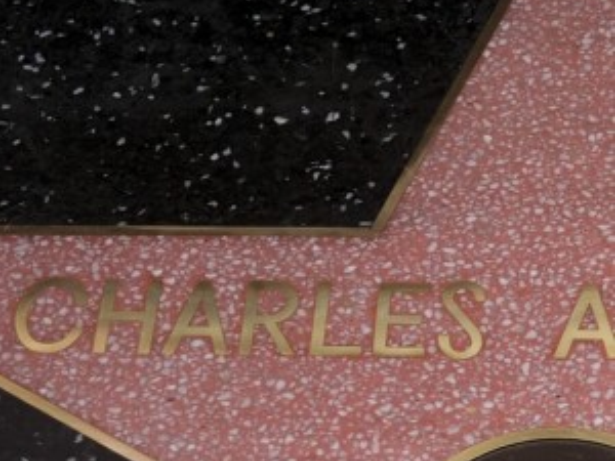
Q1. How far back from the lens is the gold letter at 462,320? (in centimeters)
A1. 106.9 centimeters

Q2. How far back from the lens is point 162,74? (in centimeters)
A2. 114.1 centimeters

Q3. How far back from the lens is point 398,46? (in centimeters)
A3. 113.5 centimeters

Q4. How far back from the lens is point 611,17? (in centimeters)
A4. 113.1 centimeters

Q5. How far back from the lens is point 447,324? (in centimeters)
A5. 106.9 centimeters

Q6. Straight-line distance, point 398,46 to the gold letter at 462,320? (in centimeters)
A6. 16.0 centimeters

